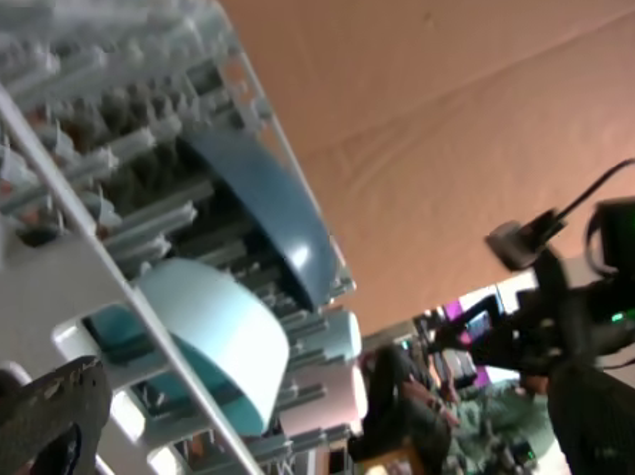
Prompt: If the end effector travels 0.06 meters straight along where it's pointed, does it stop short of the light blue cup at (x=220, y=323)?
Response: Yes.

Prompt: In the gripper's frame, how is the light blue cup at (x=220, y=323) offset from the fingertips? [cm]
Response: Left 5.5 centimeters, then down 7.5 centimeters, then forward 11.3 centimeters.

